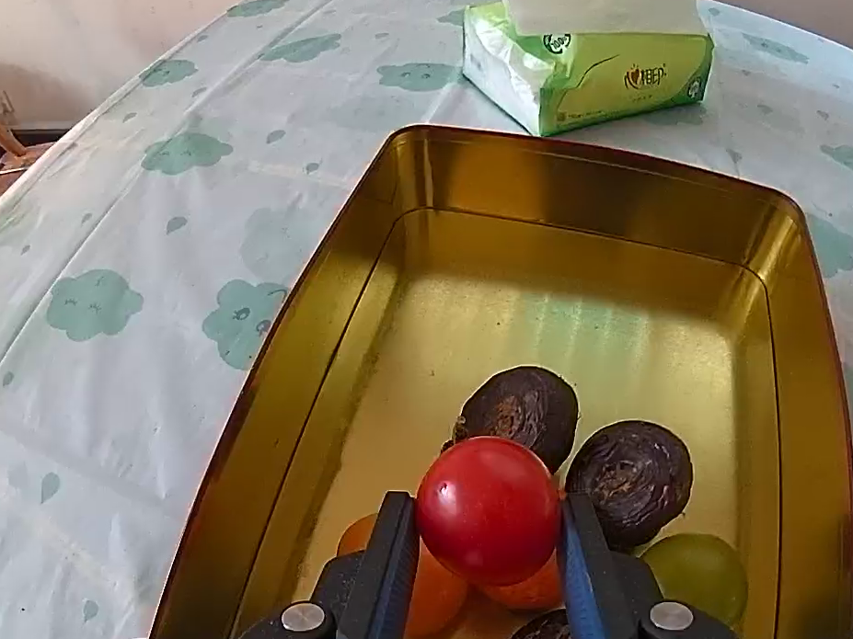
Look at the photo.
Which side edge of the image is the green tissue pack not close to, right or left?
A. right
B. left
B
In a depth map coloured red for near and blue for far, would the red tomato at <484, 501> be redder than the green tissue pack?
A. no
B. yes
B
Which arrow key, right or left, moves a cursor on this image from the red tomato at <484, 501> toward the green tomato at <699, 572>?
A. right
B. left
A
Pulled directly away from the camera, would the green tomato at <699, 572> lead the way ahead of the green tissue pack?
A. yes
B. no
B
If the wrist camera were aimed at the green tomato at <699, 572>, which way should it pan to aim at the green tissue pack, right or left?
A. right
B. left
B
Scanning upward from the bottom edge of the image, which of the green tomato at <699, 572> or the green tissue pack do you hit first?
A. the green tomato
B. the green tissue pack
A
